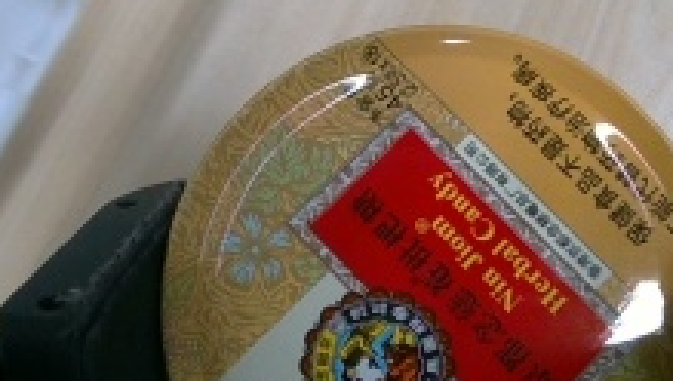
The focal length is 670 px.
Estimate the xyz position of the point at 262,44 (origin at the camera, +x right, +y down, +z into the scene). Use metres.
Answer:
(-0.021, -0.041, 0.190)

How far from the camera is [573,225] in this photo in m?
0.078

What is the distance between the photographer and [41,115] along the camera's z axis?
18.8 cm

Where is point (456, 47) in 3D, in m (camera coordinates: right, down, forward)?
(0.015, -0.017, 0.080)

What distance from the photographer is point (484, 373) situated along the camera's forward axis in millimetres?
77

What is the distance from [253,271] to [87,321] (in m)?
0.019

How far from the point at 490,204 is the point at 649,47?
13.8cm

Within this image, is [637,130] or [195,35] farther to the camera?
[195,35]

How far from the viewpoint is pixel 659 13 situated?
0.620 ft

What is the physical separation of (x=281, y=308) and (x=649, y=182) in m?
0.046

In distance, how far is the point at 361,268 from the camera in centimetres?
7.9

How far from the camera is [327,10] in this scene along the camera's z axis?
7.52 inches

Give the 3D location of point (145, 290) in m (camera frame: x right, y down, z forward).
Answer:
(-0.023, 0.012, 0.083)

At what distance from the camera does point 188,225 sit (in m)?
0.081

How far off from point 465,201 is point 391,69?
18 mm

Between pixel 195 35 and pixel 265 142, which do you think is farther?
pixel 195 35

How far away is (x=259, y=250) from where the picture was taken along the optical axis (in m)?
0.080

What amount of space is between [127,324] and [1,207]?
0.413 feet

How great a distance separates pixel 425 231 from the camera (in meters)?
0.079

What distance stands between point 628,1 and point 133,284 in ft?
0.555
